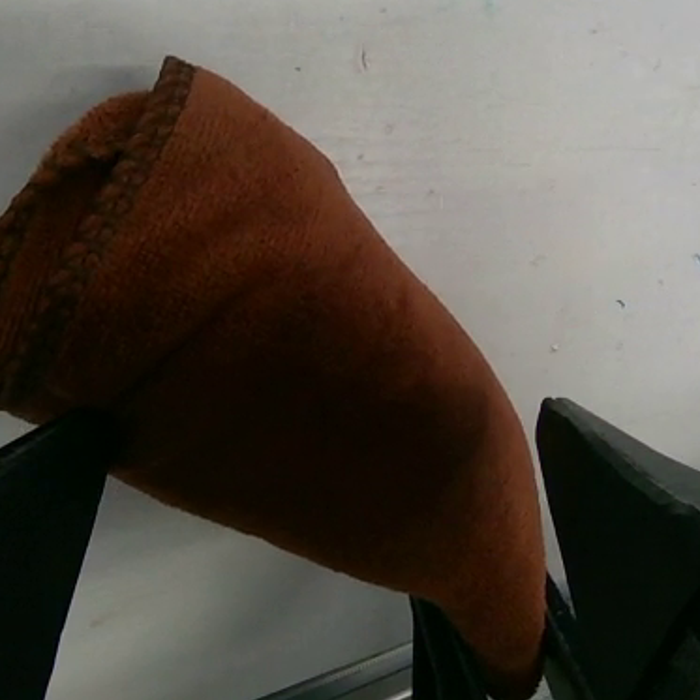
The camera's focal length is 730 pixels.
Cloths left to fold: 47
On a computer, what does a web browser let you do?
A web browser lets you open and view websites.
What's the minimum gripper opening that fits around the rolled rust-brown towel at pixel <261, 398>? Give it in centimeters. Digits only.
6.3
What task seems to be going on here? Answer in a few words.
Handling a piece of cloth
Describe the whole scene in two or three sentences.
A rust-brown fabric item, folded or rolled with a darker stitched edge, lies over a pale, slightly marked surface. Black gripper fingers reach in from the left and right, and the lighting is fairly dim.
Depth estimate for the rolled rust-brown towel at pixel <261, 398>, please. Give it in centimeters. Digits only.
13.0
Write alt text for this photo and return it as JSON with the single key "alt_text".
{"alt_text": "A rust-brown cloth with a stitched edge on a pale surface, with black gripper fingers at the sides."}
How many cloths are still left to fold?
There are 47 cloths left to fold.
